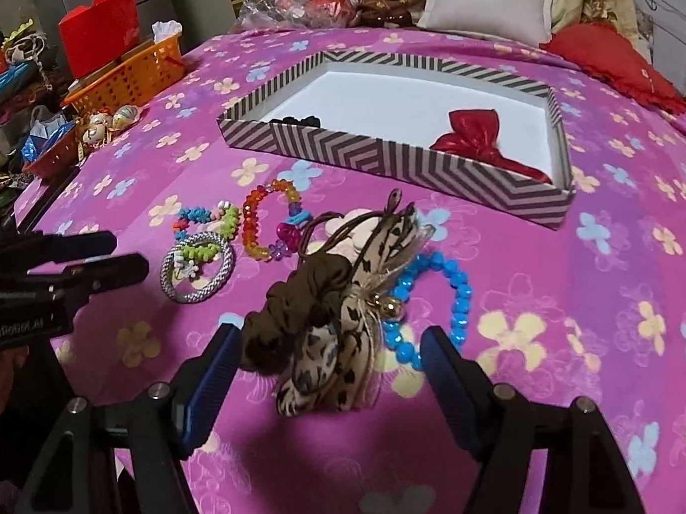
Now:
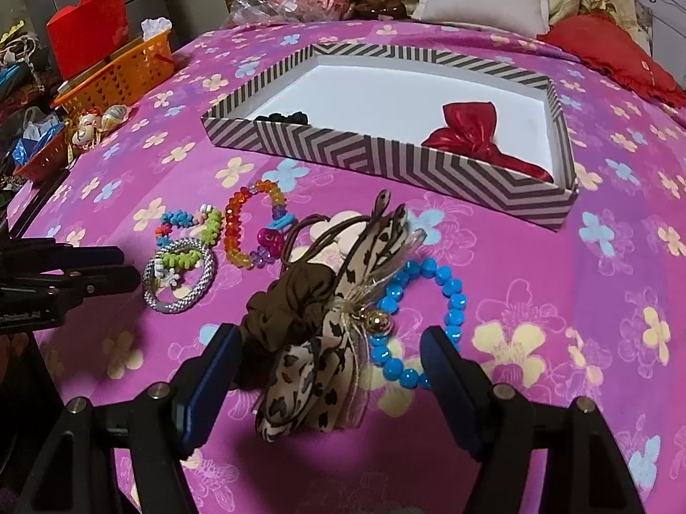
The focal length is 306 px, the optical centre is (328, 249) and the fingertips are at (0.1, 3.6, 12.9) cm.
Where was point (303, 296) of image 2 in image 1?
[322, 284]
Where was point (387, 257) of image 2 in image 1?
[399, 250]
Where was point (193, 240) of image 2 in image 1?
[212, 234]
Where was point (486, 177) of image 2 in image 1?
[489, 178]
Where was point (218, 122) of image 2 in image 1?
[234, 123]
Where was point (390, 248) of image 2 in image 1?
[401, 242]
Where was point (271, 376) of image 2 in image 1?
[296, 353]
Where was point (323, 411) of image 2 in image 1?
[342, 390]
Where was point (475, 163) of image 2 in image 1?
[479, 165]
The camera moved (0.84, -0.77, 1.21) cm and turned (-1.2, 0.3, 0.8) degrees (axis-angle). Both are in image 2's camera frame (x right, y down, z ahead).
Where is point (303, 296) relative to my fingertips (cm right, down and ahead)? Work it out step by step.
Same point in image 1: (322, 284)
Lens distortion: small
With the camera's turn undone = (322, 284) rotated by (1.2, -0.3, -0.8) degrees = (321, 278)
Disparity in x = 321 - 303 = 18 px
Pixels from centre = 321 - 328 = -7 px
Depth = (focal length · move right - pixels from centre · move ahead) / disparity = (306 · 0.84 - (-7) · 1.21) / 18 = (257.04 - (-8.47)) / 18 = 265.51 / 18 = 14.8 cm
Right of the camera = (x - centre x) · depth / focal length = (303 - 328) · 14.8 / 306 = -1.2 cm
Down from the camera = (y - centre y) · depth / focal length = (296 - 249) · 14.8 / 306 = 2.3 cm
Offset = (right, down, depth) - fingertips = (-1.2, 2.3, 14.8) - (0.1, 3.6, 12.9) = (-1.3, -1.3, 1.9) cm
If I closed now, would that point be between the fingertips? no
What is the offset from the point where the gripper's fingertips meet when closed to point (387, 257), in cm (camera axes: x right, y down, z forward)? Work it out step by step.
Same point in image 1: (399, 250)
Lens distortion: small
With the camera's turn undone = (399, 250) rotated by (1.2, -0.3, -0.8) degrees = (397, 243)
Disparity in y = 243 - 257 = -14 px
Pixels from centre = 243 - 249 = -6 px
Depth = (focal length · move down - pixels from centre · move ahead) / disparity = (306 · (-0.77) - (-6) · 1.21) / (-14) = (-235.62 - (-7.26)) / (-14) = -228.36 / (-14) = 16.3 cm
Right of the camera = (x - centre x) · depth / focal length = (387 - 328) · 16.3 / 306 = 3.1 cm
Down from the camera = (y - centre y) · depth / focal length = (257 - 249) · 16.3 / 306 = 0.4 cm
Offset = (right, down, depth) - fingertips = (3.1, 0.4, 16.3) - (0.1, 3.6, 12.9) = (3.0, -3.2, 3.4) cm
If I closed now, would that point be between the fingertips? no
